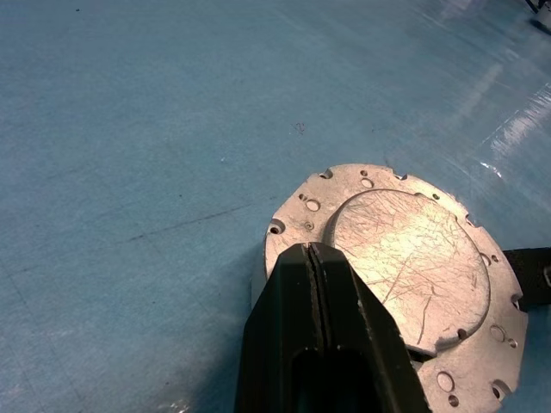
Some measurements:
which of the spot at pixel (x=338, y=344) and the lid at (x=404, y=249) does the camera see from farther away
Of the spot at pixel (x=338, y=344) and the lid at (x=404, y=249), the one with the larger depth is the lid at (x=404, y=249).
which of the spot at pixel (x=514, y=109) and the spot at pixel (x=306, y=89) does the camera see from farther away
Of the spot at pixel (x=514, y=109) and the spot at pixel (x=306, y=89), the one with the larger depth is the spot at pixel (x=514, y=109).
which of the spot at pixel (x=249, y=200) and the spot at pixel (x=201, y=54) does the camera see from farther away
Of the spot at pixel (x=249, y=200) and the spot at pixel (x=201, y=54), the one with the larger depth is the spot at pixel (x=201, y=54).
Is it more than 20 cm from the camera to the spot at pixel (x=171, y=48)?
Yes.
